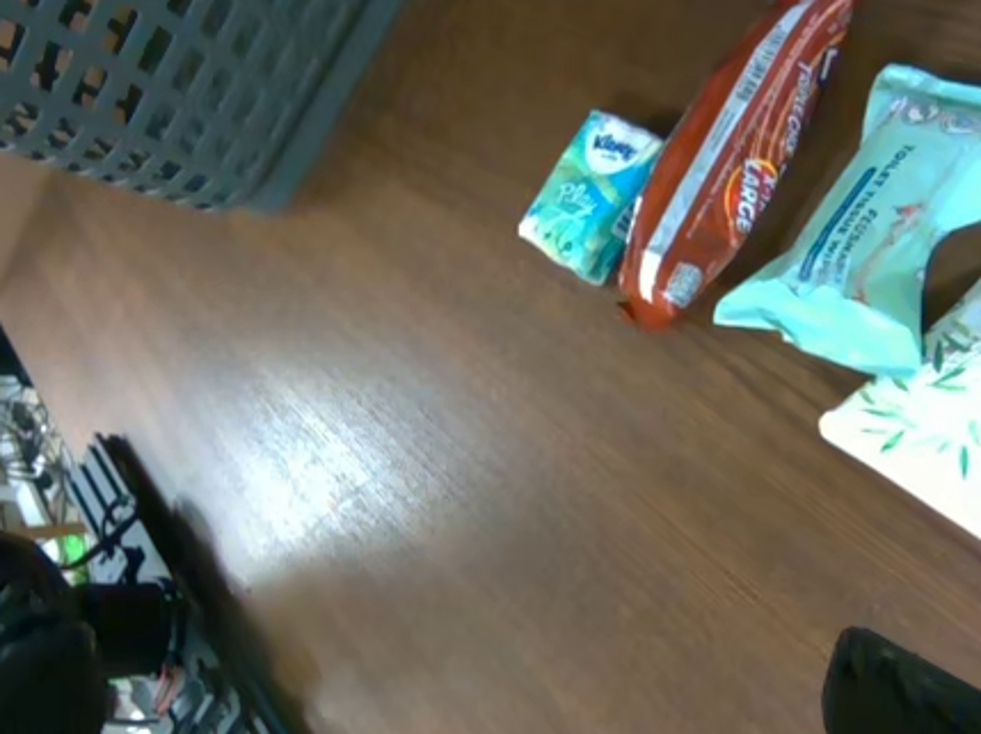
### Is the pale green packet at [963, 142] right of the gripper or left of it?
It's right for the pale green packet at [963, 142].

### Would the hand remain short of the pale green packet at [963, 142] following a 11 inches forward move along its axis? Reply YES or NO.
NO

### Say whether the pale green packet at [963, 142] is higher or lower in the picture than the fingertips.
In the picture, the pale green packet at [963, 142] appears higher than the fingertips.

